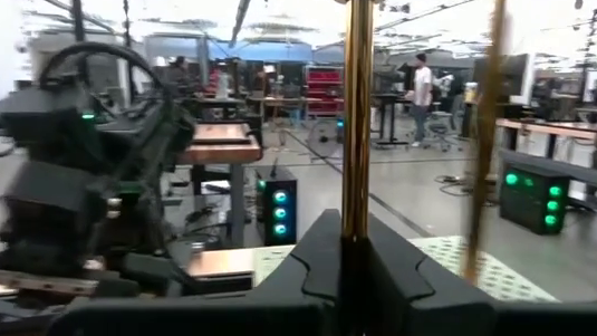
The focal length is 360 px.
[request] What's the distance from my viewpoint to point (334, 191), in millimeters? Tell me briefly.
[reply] Point (334, 191) lies at roughly 3878 millimeters from the camera.
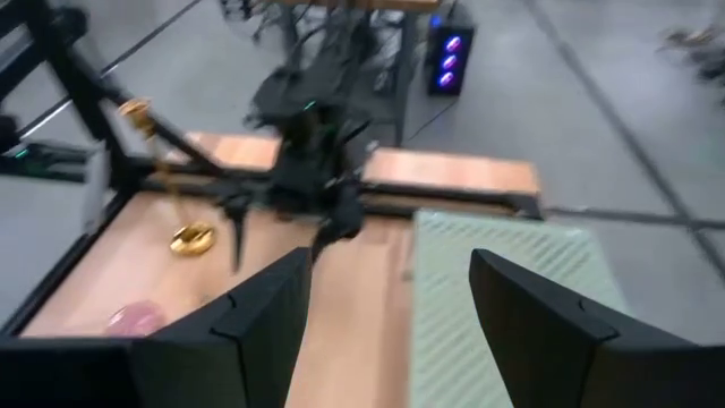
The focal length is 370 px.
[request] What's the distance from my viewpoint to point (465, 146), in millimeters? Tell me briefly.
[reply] Point (465, 146) lies at roughly 2196 millimeters from the camera.
